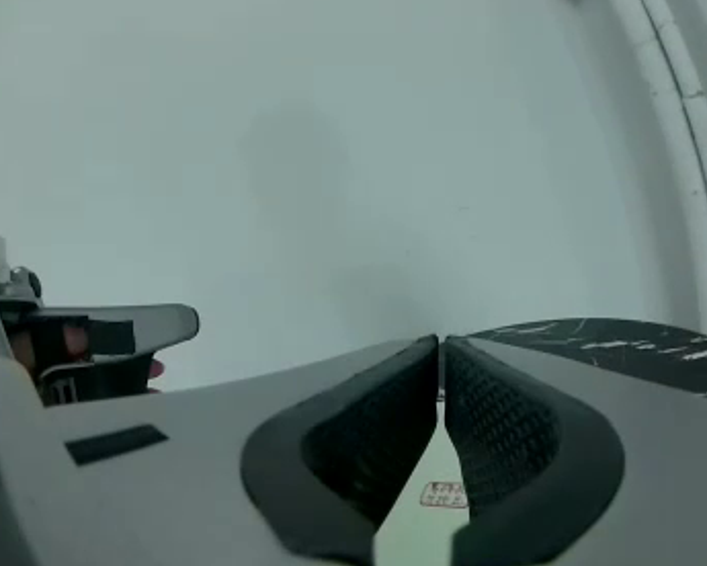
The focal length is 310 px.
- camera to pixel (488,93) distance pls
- Approx. 601mm
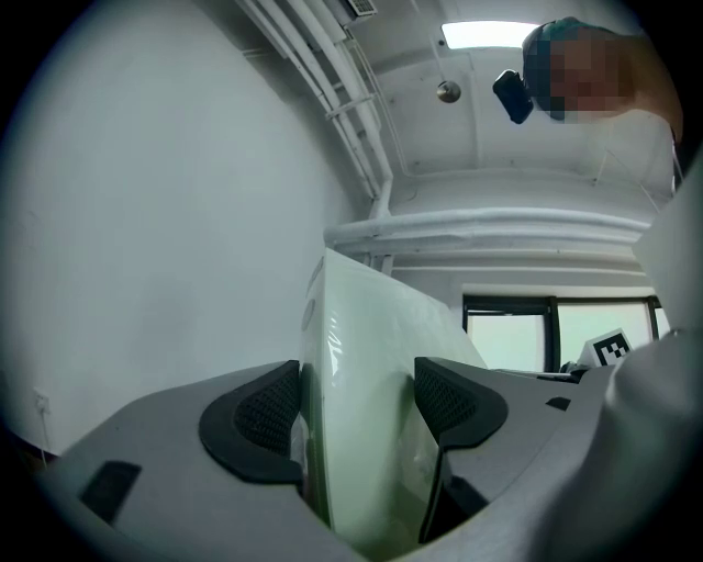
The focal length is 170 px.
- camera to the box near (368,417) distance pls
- Approx. 70mm
